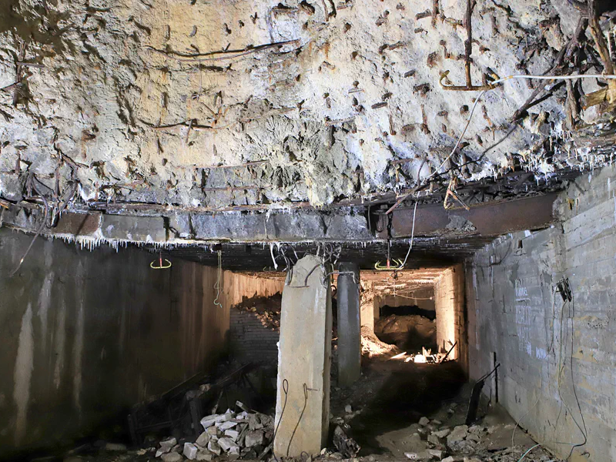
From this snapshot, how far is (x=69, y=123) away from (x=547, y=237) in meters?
4.98

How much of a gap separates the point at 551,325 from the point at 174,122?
175 inches

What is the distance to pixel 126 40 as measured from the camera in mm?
3496

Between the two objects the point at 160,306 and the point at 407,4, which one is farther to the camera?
the point at 160,306

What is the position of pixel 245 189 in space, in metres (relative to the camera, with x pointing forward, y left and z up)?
(4.79, 0.68, 0.46)

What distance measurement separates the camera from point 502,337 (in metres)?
6.79

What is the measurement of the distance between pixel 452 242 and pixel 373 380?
4.18m

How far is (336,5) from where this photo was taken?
2956 mm

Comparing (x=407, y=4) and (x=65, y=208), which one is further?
(x=65, y=208)

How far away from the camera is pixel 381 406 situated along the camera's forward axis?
837 centimetres

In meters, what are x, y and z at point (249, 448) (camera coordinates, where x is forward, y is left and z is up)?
(6.00, 0.80, -2.96)

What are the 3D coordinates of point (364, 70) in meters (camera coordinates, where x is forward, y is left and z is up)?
(3.20, -0.41, 1.17)

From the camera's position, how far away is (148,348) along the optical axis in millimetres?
8091

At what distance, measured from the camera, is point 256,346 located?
39.1 ft

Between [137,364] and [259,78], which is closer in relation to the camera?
[259,78]

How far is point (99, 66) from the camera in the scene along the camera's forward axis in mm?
3570

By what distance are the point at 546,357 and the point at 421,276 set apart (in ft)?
26.0

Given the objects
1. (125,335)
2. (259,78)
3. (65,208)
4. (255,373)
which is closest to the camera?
(259,78)

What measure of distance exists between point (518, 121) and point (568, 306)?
2288mm

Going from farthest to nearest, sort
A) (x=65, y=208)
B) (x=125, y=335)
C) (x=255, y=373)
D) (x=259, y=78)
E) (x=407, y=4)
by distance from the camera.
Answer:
1. (x=255, y=373)
2. (x=125, y=335)
3. (x=65, y=208)
4. (x=259, y=78)
5. (x=407, y=4)

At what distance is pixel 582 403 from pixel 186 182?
4.45m

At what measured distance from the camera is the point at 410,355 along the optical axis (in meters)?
13.8

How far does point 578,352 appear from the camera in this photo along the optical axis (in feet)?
13.7
